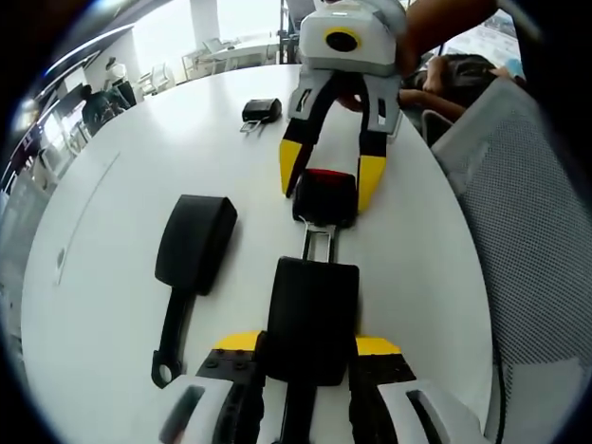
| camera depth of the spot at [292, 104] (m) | 0.16 |
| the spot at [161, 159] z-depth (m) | 0.23 |
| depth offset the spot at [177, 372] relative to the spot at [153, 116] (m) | -0.26 |
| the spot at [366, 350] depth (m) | 0.07 |
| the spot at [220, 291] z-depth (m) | 0.13 |
